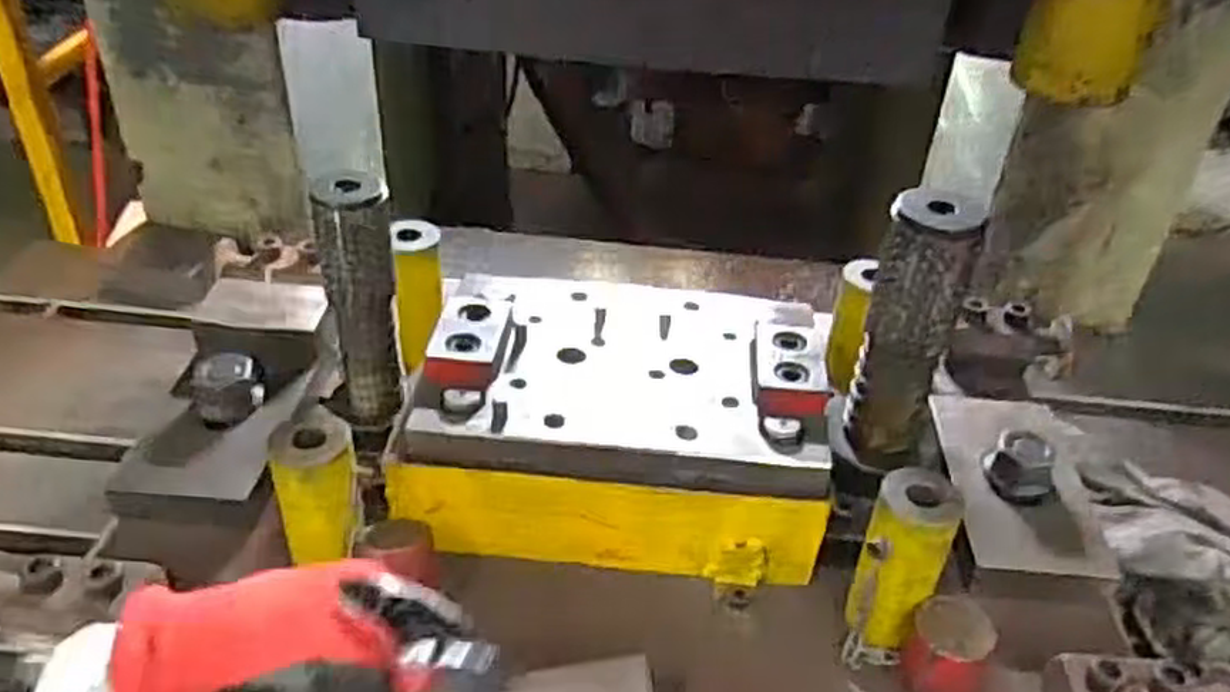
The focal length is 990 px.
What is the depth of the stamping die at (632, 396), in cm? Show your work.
Edges: (383, 456), (831, 456)
Physical span ≈ 26.5 cm
Span in pixels = 831 - 383 = 448 px
Distance from the camera = focal length · physical span / span in pixels = 990 · 26.5 / 448 = 58.6 cm
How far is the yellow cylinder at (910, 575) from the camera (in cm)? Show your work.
Edges: (931, 469), (869, 660)
Physical span ≈ 10.1 cm
Span in pixels = √((931 - 869)² + (660 - 469)²) = 201 px
Distance from the camera = focal length · physical span / span in pixels = 990 · 10.1 / 201 = 49.7 cm
